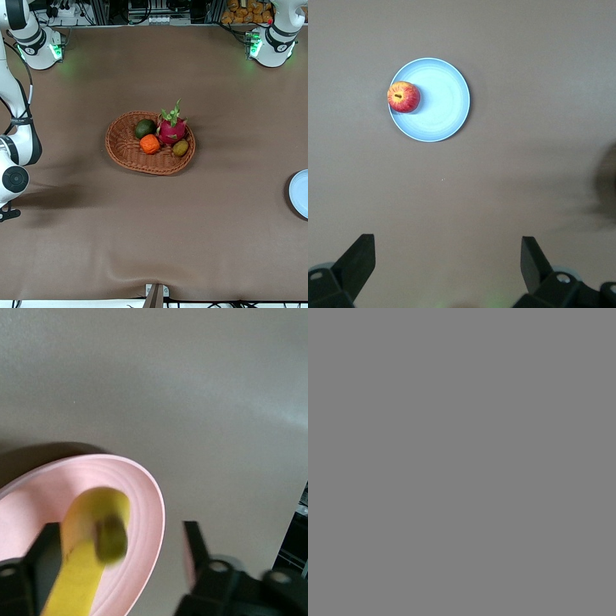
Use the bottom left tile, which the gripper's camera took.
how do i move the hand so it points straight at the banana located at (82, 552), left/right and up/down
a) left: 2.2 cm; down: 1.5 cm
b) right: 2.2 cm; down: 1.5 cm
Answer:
a
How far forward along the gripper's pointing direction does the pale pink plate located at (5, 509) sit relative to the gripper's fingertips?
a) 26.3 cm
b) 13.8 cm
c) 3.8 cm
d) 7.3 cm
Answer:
c
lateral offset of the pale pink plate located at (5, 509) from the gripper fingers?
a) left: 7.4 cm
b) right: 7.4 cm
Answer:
a
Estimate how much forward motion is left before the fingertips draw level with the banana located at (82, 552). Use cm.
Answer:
1.2 cm
